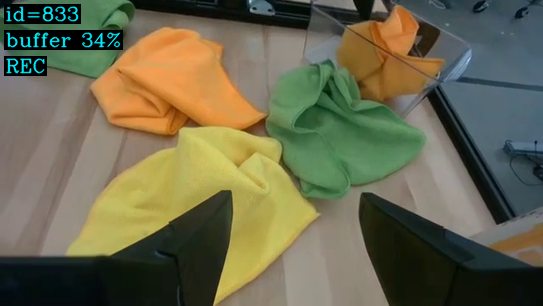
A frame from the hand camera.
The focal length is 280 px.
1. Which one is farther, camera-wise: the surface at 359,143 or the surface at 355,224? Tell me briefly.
Farther: the surface at 359,143
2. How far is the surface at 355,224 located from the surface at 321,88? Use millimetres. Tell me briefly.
approx 179 mm
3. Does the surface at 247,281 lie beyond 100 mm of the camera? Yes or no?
yes
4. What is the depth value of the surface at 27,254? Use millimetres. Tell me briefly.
Looks like 253 mm.
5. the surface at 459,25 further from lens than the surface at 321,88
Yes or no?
yes
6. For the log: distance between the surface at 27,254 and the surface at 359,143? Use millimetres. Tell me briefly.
About 389 mm apart.
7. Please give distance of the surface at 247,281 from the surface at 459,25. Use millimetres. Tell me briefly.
Around 3284 mm.
